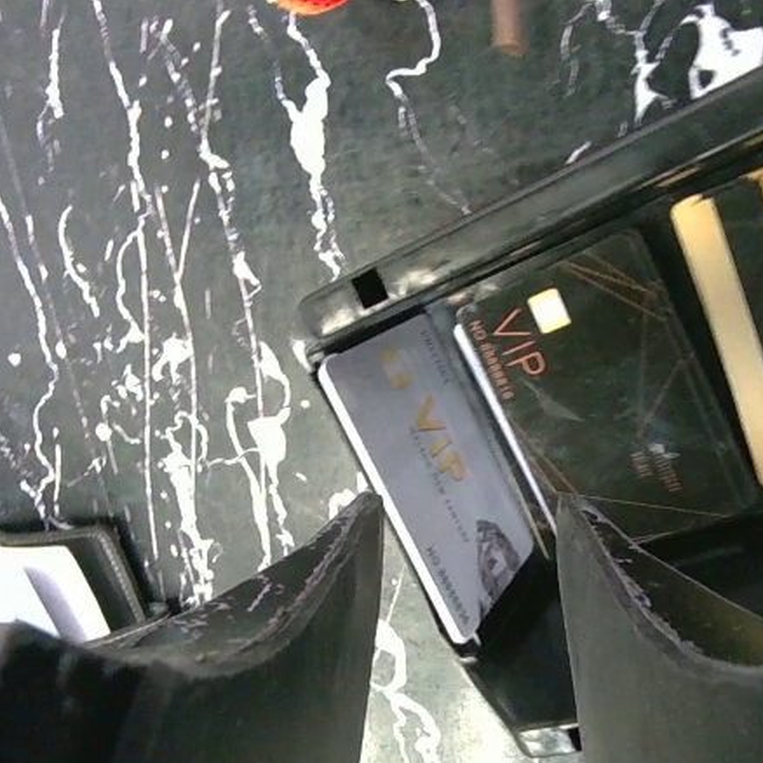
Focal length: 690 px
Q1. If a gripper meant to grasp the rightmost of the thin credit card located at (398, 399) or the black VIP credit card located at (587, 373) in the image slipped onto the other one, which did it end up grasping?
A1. the thin credit card

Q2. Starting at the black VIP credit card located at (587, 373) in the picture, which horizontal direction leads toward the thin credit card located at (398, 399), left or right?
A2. left

